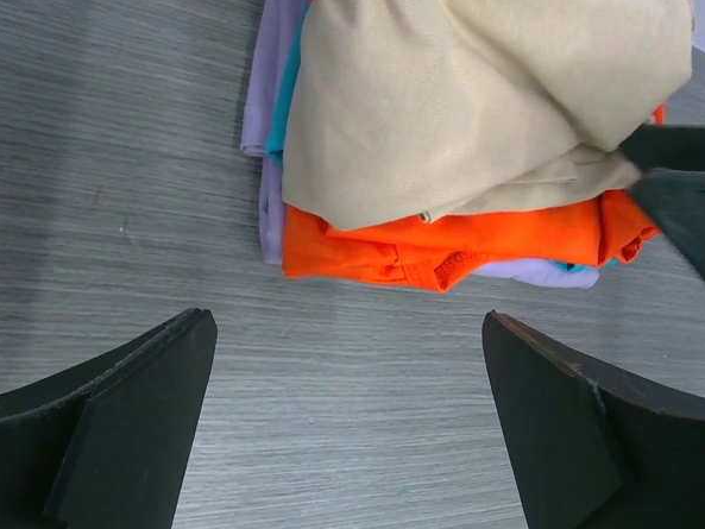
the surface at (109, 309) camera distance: 0.210 m
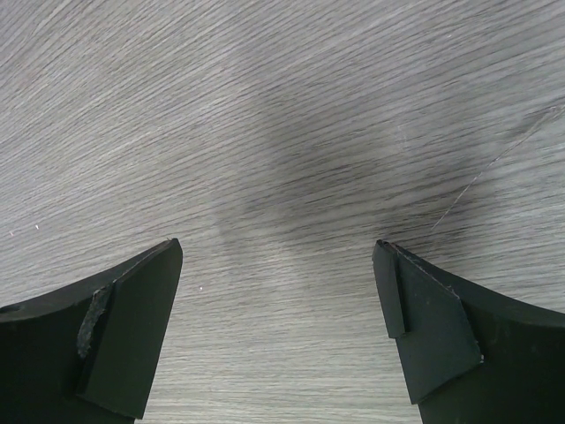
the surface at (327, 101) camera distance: 0.147 m
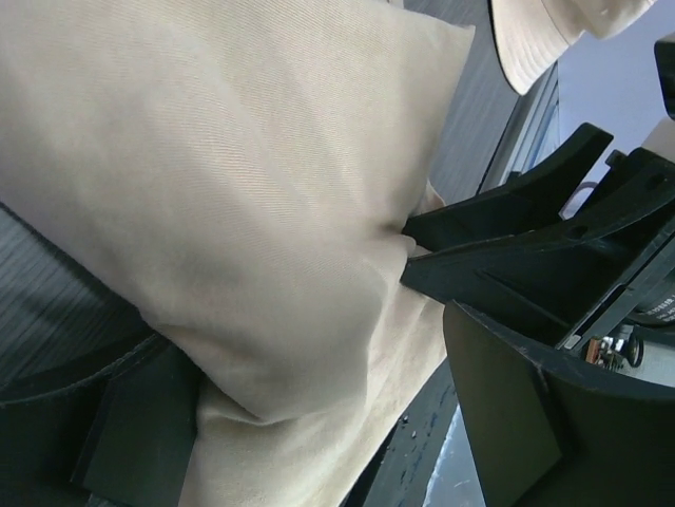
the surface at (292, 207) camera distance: 0.139 m
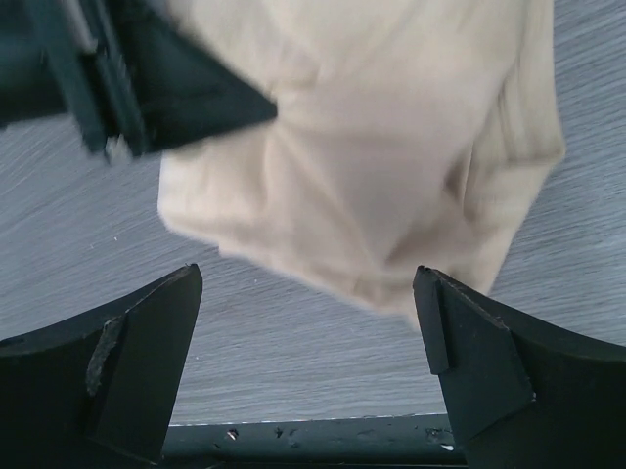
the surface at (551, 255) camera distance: 0.192 m
